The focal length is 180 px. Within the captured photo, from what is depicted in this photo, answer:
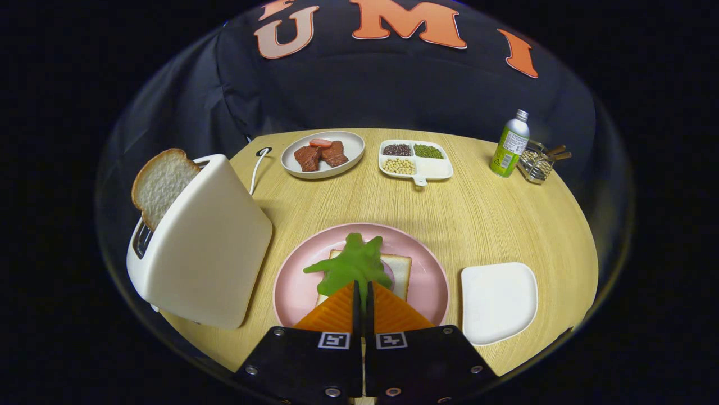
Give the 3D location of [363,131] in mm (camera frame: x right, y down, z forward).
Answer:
(-2, -294, 550)

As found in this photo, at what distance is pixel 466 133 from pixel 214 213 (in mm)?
766

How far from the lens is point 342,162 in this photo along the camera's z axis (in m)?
0.378

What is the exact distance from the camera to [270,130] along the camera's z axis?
2.495 ft

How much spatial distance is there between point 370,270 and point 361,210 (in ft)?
0.551

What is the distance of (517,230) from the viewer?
24.9cm

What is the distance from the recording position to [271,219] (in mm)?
300

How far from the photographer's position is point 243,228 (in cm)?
19.2

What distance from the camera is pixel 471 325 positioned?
154 mm

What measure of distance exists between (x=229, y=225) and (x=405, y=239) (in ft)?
0.707

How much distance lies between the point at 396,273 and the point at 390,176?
0.234 meters

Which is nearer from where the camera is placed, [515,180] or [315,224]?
[315,224]

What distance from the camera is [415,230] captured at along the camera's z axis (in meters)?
0.274

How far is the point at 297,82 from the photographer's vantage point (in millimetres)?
519

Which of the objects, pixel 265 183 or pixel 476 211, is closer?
pixel 476 211

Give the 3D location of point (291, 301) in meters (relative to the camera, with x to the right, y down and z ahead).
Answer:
(-0.086, 0.125, 0.182)

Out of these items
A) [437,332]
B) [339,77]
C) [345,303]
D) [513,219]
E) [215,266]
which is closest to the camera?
[437,332]

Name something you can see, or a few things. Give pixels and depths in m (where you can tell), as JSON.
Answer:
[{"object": "pink plate", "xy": [292, 289], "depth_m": 0.193}, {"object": "white tray", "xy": [497, 301], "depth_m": 0.170}, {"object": "leafy greens", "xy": [351, 265]}, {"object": "green bottle", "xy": [510, 145], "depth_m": 0.297}, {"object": "white toaster", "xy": [205, 247]}, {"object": "wire holder", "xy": [538, 162]}]
